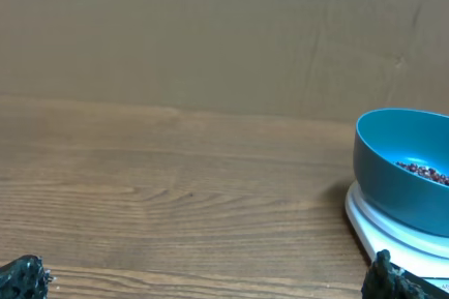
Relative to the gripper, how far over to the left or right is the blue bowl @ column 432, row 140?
10.3 in right
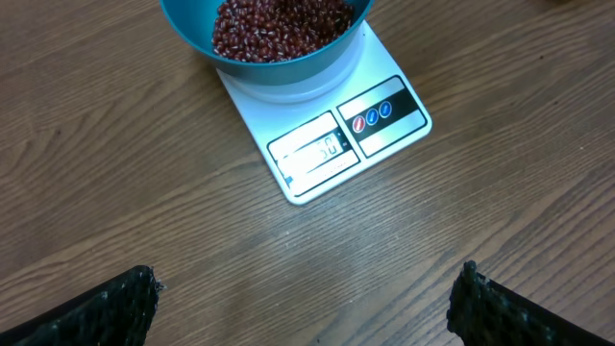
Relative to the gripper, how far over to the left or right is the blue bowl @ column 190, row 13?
3.8 in left
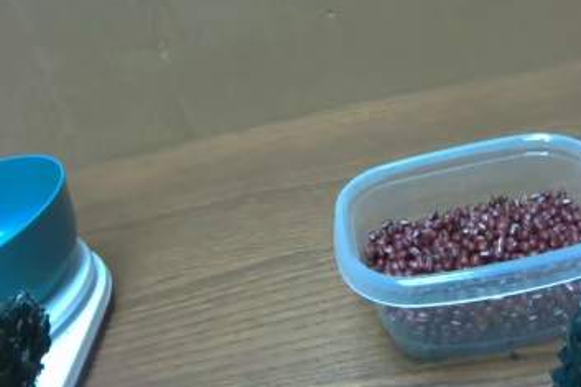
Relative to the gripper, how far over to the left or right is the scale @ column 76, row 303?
6.4 in left
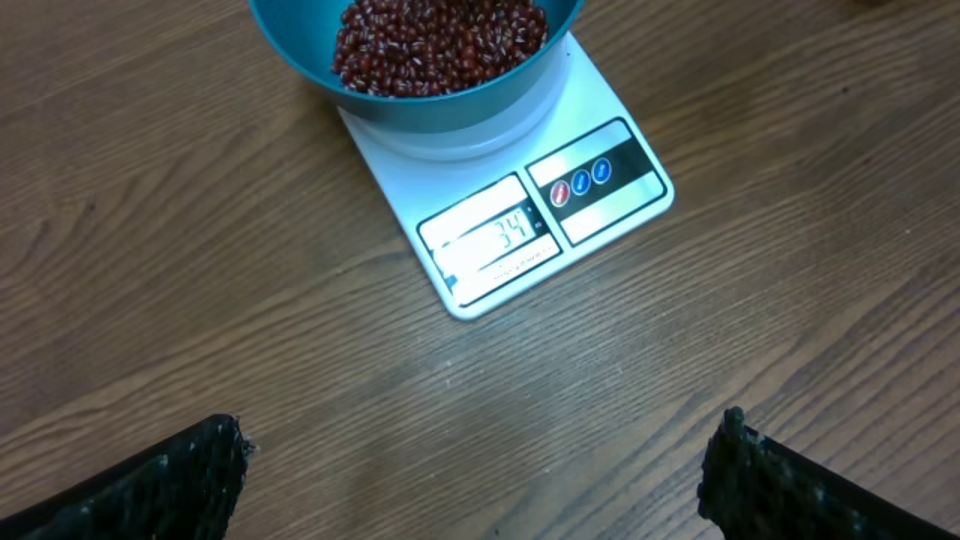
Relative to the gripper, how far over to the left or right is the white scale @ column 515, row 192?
0.8 in right
